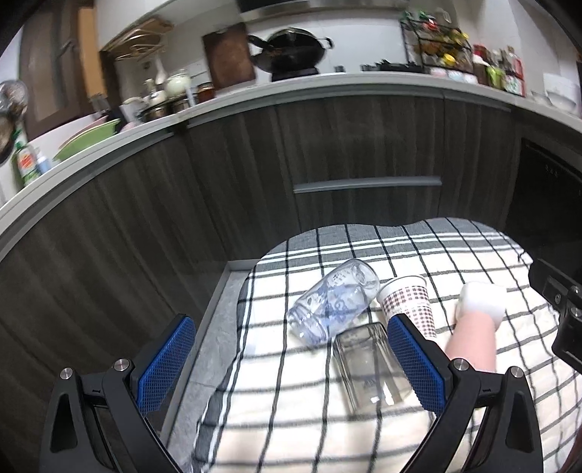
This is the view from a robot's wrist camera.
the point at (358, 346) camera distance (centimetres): 26.2
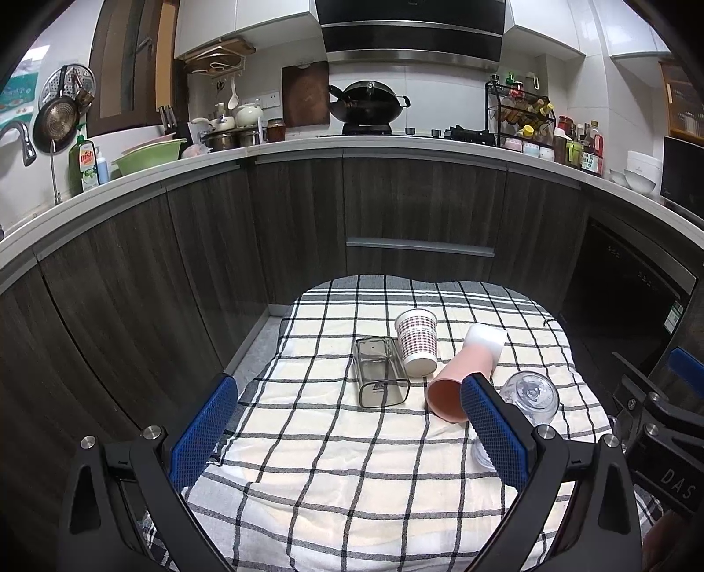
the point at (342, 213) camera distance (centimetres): 98.4
